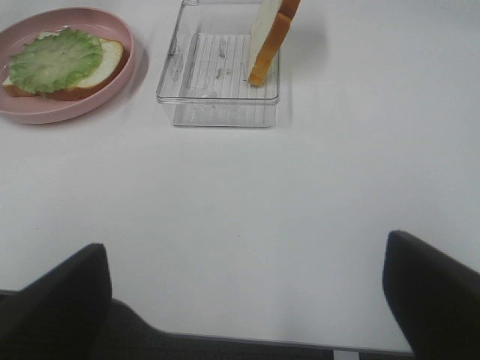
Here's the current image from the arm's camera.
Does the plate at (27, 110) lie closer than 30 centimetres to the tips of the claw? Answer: no
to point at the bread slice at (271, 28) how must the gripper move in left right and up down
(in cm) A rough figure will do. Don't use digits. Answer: right four centimetres, then up seven centimetres
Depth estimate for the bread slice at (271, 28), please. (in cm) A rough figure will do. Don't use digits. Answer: thirty-nine centimetres
